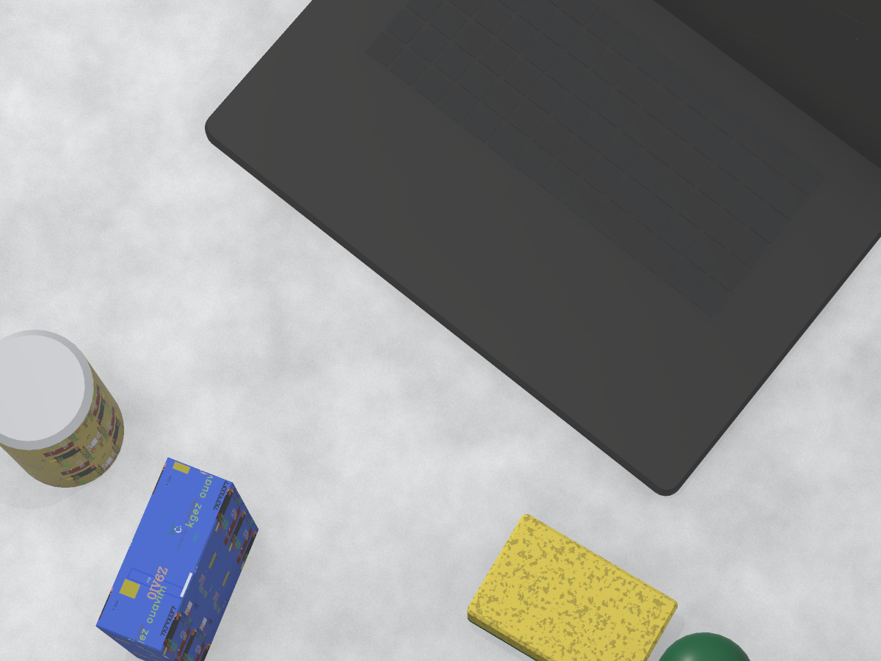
Compute the depth of the laptop at (587,186) in camera coordinates. Roughly is fine. 1.4 m
How much distance lies between the sponge at (567,601) and the box at (180,567), point to point? Roughly is fine. 0.2 m
Camera distance of the can at (56,410)? Roughly is fine. 1.2 m
the depth at the sponge at (567,601)? Roughly is fine. 1.3 m
Could you estimate how much farther the spot at pixel (532,153) is from the camera than the box at (180,567)? Roughly is fine. 0.2 m
